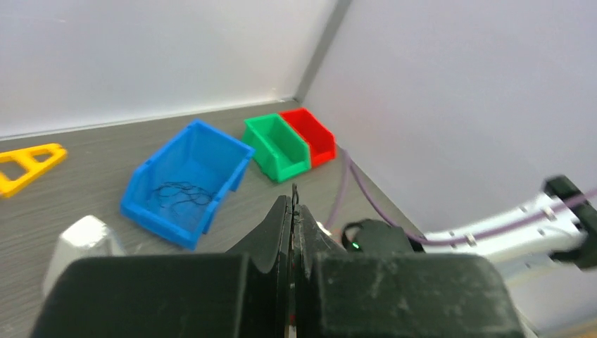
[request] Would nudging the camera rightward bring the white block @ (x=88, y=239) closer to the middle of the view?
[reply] no
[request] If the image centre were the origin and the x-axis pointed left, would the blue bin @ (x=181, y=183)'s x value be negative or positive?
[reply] positive
